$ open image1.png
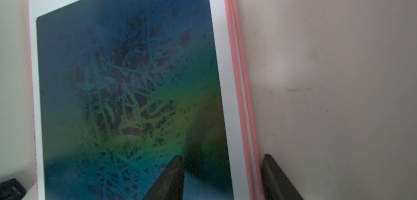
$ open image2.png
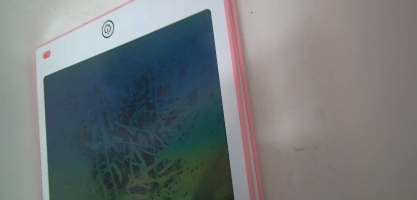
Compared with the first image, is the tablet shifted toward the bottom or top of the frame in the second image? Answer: bottom
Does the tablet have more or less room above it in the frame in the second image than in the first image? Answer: more
